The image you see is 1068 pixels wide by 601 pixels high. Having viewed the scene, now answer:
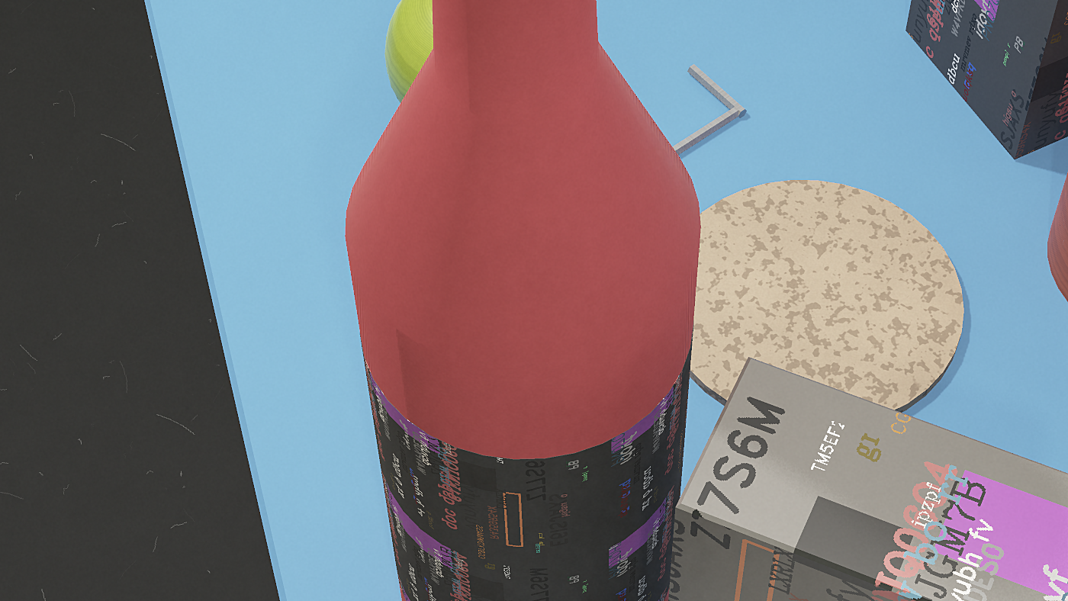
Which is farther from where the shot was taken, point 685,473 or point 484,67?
point 685,473

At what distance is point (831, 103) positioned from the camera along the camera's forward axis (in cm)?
69.7

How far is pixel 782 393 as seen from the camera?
0.41 metres

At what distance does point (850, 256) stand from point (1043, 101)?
8.1 centimetres

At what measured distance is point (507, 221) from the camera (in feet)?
1.30

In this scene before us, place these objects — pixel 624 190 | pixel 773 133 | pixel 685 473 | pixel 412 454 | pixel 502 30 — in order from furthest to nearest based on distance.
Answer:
pixel 773 133, pixel 685 473, pixel 412 454, pixel 624 190, pixel 502 30

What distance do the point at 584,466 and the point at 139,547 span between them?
1098 mm

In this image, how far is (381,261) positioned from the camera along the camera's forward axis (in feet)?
1.37

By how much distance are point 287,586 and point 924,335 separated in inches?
8.30

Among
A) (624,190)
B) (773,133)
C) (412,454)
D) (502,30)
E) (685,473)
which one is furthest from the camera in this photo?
(773,133)

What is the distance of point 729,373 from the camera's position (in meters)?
0.63

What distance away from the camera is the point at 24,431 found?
5.104 ft

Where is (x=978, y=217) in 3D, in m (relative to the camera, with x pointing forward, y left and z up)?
(0.667, -0.145, 0.027)

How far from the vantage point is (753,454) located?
0.40 m

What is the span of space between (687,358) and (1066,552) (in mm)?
103

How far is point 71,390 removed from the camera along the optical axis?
5.171 feet

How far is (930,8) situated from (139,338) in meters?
1.02

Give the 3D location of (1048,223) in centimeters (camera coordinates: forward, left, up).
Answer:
(66.5, -16.8, 2.5)

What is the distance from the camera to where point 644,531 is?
492 mm

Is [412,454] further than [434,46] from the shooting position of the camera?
Yes

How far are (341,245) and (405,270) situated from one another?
256 mm

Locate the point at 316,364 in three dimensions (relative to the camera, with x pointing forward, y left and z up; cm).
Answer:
(63.8, 6.8, -2.0)

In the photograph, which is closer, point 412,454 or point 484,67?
point 484,67
